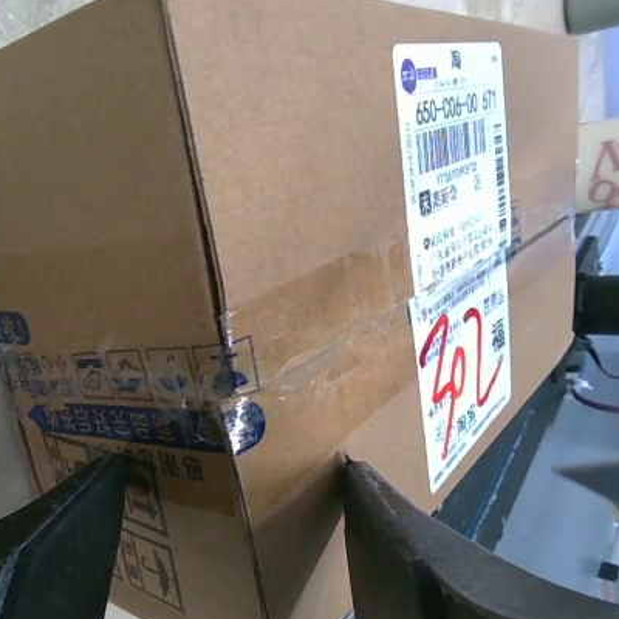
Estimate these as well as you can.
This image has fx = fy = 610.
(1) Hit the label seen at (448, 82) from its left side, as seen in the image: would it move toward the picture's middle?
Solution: no
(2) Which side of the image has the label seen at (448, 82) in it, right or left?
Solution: right
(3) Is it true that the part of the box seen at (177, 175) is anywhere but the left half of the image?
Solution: no
